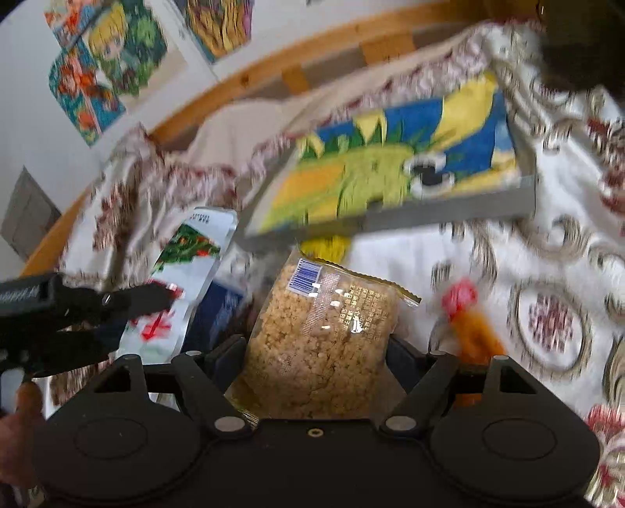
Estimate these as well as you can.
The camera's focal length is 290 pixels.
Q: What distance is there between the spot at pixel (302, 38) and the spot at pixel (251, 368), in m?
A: roughly 0.715 m
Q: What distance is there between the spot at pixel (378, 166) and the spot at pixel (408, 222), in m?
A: roughly 0.143 m
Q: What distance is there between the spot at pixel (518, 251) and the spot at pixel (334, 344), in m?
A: roughly 0.177 m
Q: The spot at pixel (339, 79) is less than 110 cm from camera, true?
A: yep
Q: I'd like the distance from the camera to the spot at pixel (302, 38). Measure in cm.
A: roughly 53.0 cm
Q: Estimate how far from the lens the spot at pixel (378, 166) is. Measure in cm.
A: roughly 35.5 cm
